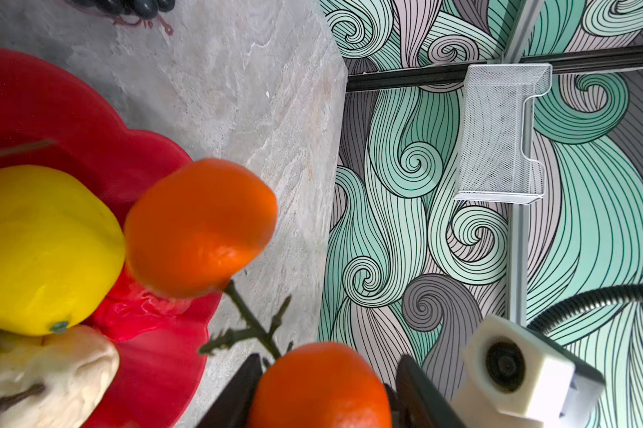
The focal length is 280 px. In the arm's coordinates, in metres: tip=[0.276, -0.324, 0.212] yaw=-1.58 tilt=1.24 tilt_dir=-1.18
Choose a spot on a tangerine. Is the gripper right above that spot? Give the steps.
Tangerine: at (319, 402)
Spot straight below the gripper: (86, 311)
Gap right in the image ≈ -0.023 m (as if seen from straight overhead; perspective puts the point's pixel right of the landing spot)
Gap up in the image ≈ 0.007 m (as if seen from straight overhead; perspective puts the point's pixel below the landing spot)
Image right, in the arm's axes = (cos(yaw), sin(yaw)) = (cos(-1.58), sin(-1.58)) = (-0.009, -1.000)
Image up, in the arm's axes = (-sin(yaw), cos(yaw)) = (1.000, -0.009)
Move = gap right · image right + gap up · image up = -0.023 · (-0.009, -1.000) + 0.007 · (1.000, -0.009) = (0.007, 0.023) m
Goal = tip + move = (0.276, -0.324) + (0.007, 0.023) = (0.283, -0.301) m
Distance to move = √(0.007² + 0.023²) = 0.024 m
Lined up (within 0.02 m)? 0.024 ≥ 0.02, so no
